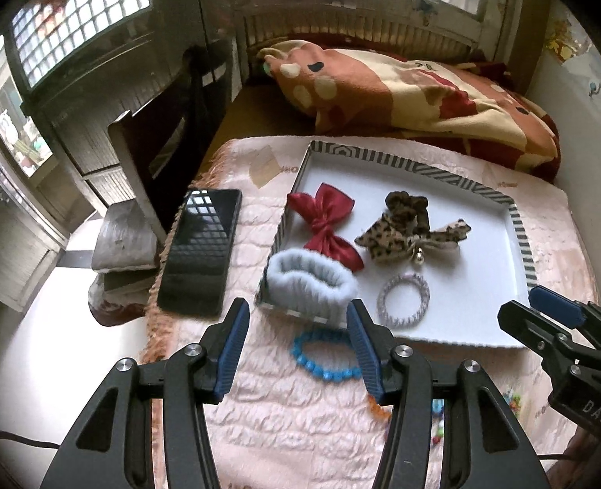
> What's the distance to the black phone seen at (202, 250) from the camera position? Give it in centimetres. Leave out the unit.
24.7
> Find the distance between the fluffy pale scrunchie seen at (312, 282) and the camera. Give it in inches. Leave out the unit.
7.5
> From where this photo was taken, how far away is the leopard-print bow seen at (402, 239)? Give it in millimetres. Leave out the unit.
225
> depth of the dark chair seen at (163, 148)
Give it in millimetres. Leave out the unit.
340
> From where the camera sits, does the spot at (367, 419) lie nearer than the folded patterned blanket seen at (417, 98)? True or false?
True.
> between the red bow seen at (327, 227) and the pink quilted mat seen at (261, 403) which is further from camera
red bow
